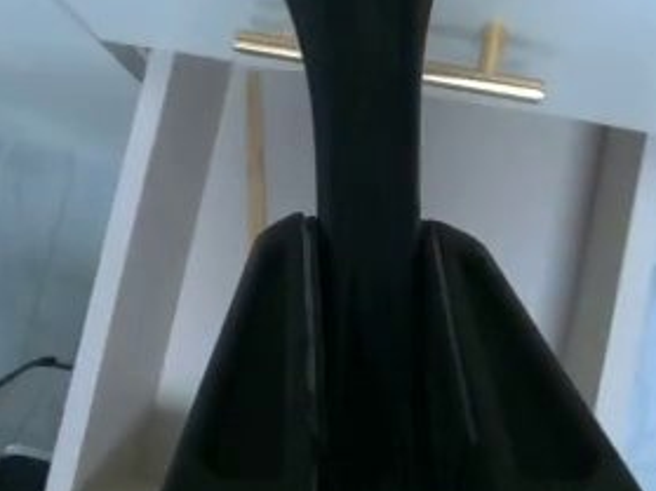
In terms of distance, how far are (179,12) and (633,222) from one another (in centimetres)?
31.2

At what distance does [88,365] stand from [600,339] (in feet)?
1.137

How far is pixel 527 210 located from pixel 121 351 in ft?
1.121

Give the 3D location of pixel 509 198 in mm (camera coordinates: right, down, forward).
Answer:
(149, -39, 643)

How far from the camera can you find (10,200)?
3.611 ft

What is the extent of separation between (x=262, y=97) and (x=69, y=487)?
13.75 inches

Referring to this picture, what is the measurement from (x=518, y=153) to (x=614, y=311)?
0.615 feet

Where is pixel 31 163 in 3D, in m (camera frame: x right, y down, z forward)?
(-0.423, -0.117, 1.098)

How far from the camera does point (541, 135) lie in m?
0.641

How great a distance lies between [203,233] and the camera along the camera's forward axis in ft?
2.180

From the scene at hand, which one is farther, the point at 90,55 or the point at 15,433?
the point at 15,433

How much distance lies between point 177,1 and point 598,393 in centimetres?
34.9

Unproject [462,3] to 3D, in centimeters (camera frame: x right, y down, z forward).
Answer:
(6.2, -11.3, 36.5)

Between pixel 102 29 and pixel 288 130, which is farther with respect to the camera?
pixel 288 130

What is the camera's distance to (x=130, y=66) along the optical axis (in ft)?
1.858

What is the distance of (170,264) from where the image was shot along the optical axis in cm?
62.3

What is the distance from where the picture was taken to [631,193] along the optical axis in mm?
517

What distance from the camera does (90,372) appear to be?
1.715 ft

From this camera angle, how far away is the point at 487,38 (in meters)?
0.390

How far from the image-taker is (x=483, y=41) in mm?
397
